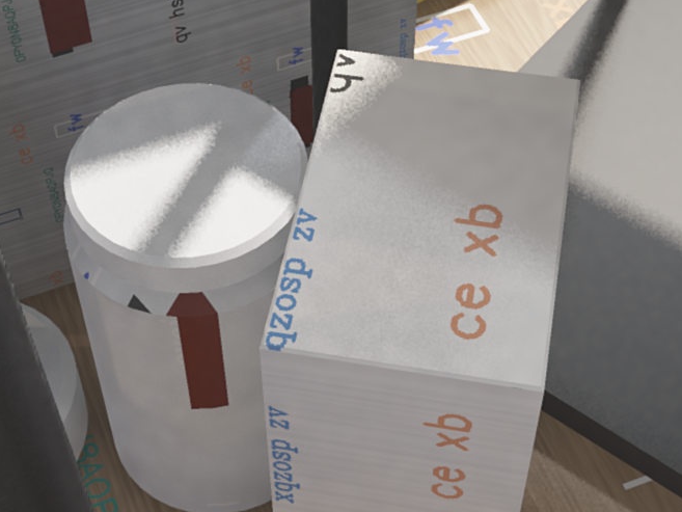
Comparing the box at (x=415, y=316) and point (x=161, y=330), the more distant object is point (x=161, y=330).
Comparing the jar at (x=184, y=281) and point (x=50, y=178), the more distant object is point (x=50, y=178).
Comparing point (x=471, y=406) and point (x=330, y=7), the more distant object is point (x=330, y=7).
Comparing point (x=153, y=195) and point (x=77, y=349), the more distant object is point (x=77, y=349).
The scene depth at point (x=413, y=117) is 0.361 m.
